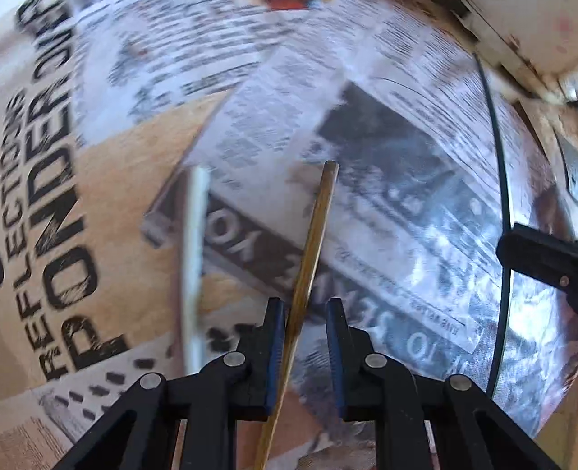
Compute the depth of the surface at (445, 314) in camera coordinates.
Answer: Around 14.4 cm.
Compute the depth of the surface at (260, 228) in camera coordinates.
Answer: Around 13.4 cm.
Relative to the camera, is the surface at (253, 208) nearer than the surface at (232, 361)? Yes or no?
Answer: No.
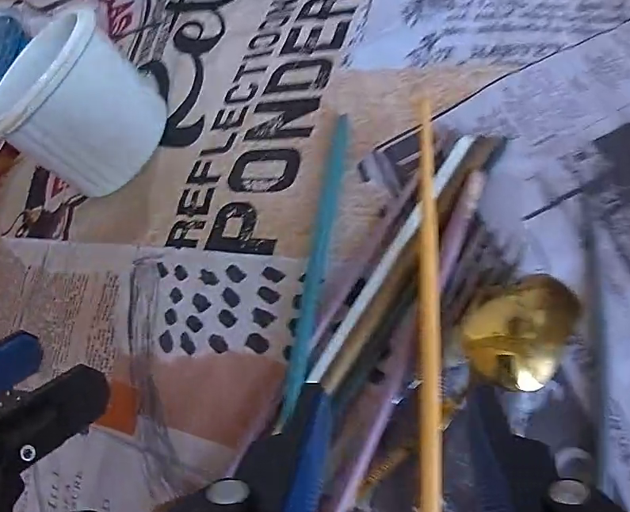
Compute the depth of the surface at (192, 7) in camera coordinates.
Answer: Around 36.9 cm.
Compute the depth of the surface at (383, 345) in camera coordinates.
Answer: Around 18.3 cm.
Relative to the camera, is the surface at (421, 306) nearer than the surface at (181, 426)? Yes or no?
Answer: Yes.
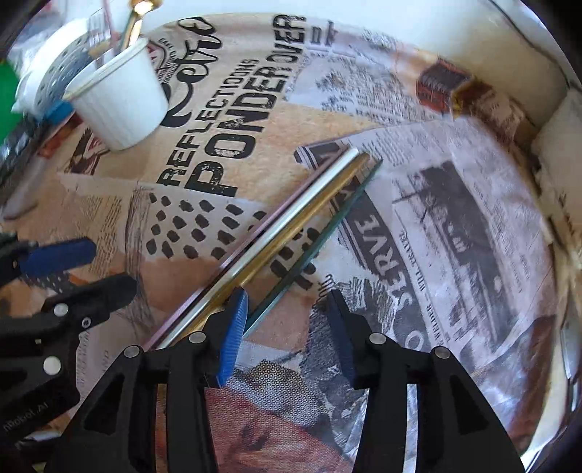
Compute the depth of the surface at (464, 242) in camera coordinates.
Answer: Around 13.6 cm.
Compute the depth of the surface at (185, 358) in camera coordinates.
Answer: Around 6.6 cm.
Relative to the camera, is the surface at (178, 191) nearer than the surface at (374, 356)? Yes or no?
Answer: No.
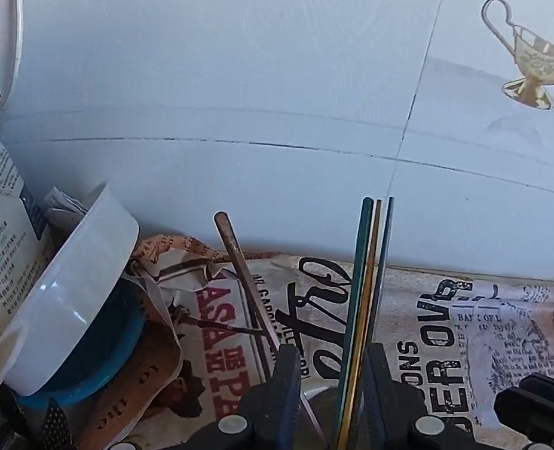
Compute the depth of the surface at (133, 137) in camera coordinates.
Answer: Around 31.1 cm.
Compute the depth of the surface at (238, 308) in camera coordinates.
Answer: Around 38.2 cm.
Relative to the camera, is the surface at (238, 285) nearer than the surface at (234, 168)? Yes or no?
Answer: No.
